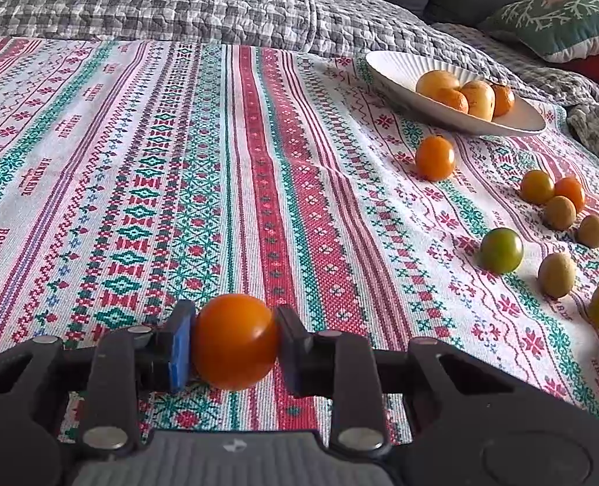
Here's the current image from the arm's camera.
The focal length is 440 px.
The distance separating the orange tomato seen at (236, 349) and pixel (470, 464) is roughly 8.5 centimetres.
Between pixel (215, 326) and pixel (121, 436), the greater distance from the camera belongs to pixel (215, 326).
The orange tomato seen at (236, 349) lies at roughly 12.9 centimetres from the camera.
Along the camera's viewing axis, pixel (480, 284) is 22.8 centimetres out.
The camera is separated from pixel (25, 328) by 14.5 centimetres.
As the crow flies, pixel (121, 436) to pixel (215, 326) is 7.1 centimetres.
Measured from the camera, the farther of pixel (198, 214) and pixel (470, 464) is pixel (198, 214).
